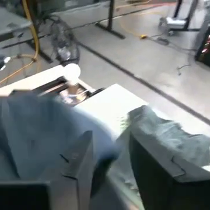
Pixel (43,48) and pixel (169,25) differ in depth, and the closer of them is pixel (43,48).
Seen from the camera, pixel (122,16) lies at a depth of 3.91 metres.
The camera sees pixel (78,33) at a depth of 3.26 metres.
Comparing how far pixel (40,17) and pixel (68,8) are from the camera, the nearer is pixel (40,17).
